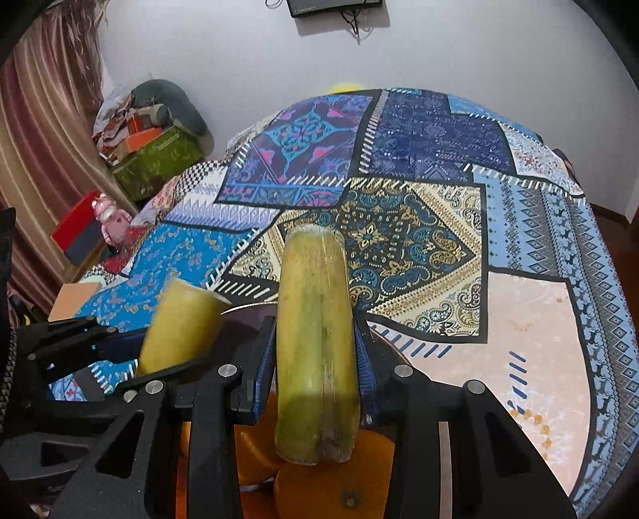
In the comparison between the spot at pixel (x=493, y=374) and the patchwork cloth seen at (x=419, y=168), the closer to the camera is the spot at pixel (x=493, y=374).
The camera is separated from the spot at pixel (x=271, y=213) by 304 mm.
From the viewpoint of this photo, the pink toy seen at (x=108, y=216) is 649 mm away.
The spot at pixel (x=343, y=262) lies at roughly 121 mm from the camera.
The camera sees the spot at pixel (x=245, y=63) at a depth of 916 mm.
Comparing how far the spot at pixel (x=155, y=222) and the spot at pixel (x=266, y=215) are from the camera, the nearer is the spot at pixel (x=266, y=215).
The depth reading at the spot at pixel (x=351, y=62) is 829 mm.
